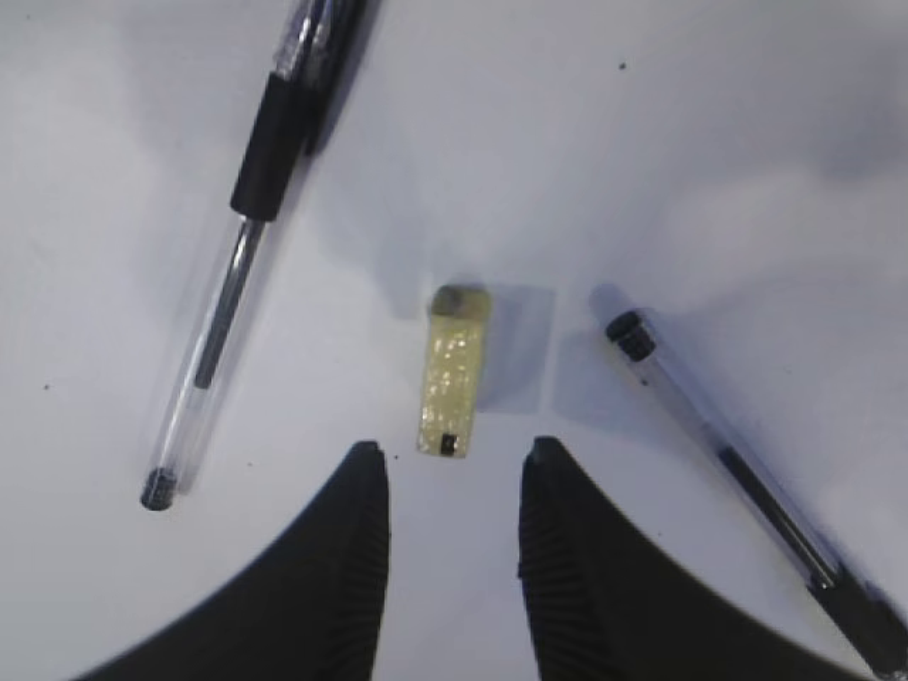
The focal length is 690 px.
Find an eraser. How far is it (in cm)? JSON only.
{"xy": [454, 369], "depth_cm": 14.4}
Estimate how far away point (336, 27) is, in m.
0.14
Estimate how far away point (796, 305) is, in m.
0.15
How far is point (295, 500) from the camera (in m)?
0.18
